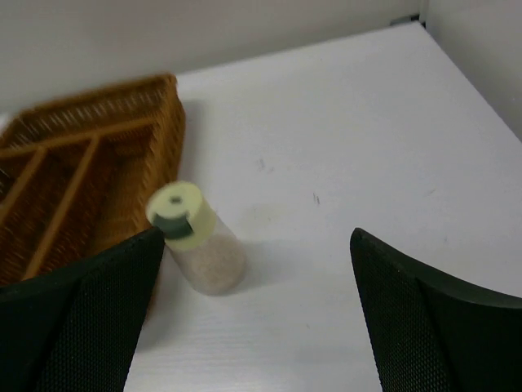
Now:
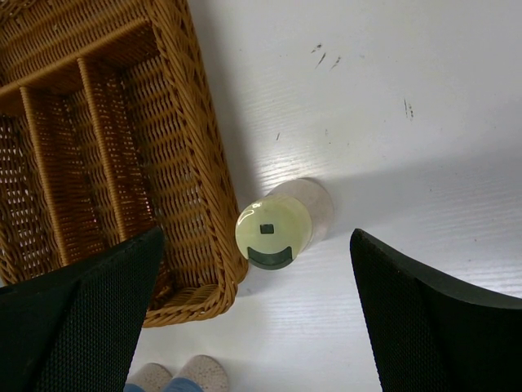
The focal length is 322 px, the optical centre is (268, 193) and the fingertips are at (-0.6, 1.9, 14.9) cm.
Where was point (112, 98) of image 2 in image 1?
[102, 174]
